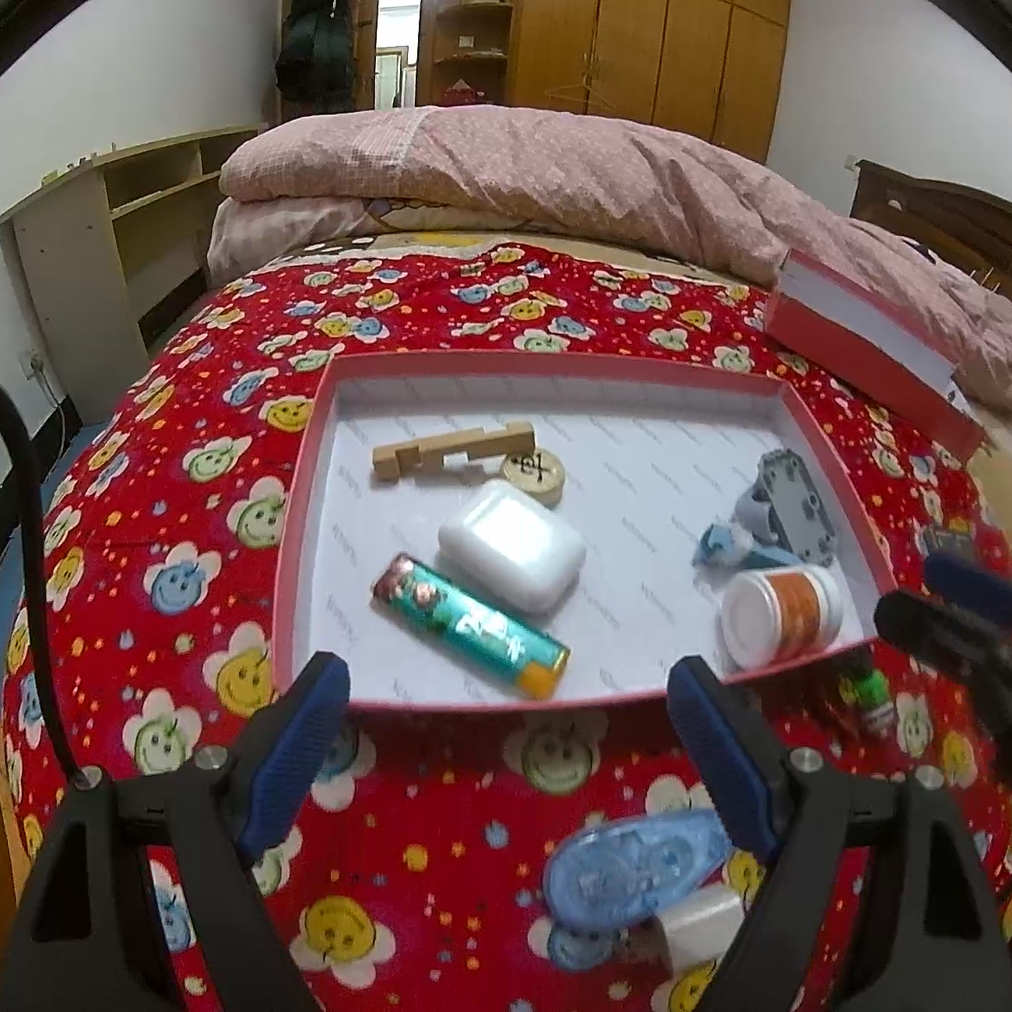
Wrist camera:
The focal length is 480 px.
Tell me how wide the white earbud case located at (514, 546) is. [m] 0.054
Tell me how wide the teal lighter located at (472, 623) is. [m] 0.022
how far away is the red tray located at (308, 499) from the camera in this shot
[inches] 7.6
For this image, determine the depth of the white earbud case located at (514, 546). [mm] 186
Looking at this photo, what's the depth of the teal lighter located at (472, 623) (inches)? 6.9
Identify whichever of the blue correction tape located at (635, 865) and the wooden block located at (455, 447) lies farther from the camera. wooden block
